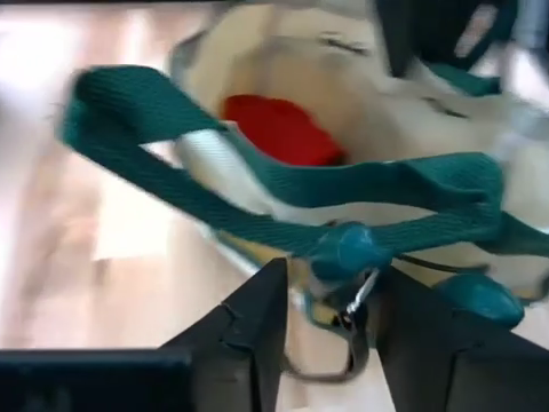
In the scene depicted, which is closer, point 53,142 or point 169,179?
point 169,179

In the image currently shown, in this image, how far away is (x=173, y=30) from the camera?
1.323ft

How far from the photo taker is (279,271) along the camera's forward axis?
0.310 ft

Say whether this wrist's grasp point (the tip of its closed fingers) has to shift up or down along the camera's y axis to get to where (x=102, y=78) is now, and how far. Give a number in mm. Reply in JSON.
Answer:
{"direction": "up", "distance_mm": 54}

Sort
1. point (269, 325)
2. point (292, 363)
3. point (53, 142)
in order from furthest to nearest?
1. point (53, 142)
2. point (292, 363)
3. point (269, 325)

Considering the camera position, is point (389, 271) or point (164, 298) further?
point (164, 298)

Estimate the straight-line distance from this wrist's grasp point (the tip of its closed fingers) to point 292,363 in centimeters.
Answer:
14.1

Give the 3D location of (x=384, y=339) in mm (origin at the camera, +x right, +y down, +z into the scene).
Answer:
(27, 33, 89)

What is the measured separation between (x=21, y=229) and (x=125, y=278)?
8.7cm

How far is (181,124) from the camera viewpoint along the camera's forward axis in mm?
109

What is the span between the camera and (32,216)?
276 millimetres

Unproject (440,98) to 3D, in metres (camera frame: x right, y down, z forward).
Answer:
(0.090, -0.058, 0.195)

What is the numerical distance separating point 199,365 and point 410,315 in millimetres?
52

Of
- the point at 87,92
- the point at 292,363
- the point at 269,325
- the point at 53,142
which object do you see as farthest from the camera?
the point at 53,142

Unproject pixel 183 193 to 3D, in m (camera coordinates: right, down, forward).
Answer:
(-0.026, -0.003, 0.107)

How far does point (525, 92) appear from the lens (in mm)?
376

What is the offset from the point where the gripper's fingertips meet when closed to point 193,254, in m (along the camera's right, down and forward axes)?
(-0.073, 0.014, 0.155)

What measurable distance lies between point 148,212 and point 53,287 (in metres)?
0.08

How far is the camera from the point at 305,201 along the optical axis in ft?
0.35

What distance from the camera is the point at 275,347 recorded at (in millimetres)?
80

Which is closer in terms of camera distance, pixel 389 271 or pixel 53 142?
pixel 389 271

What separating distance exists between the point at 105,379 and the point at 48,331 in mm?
240

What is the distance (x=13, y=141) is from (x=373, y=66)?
29.0 centimetres

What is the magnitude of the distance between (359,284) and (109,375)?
6.5 centimetres

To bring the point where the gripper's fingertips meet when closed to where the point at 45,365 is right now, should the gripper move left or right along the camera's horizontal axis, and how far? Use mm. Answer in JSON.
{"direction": "left", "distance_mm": 38}

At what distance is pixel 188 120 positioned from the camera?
109 millimetres

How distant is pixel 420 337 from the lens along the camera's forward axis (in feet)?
0.23
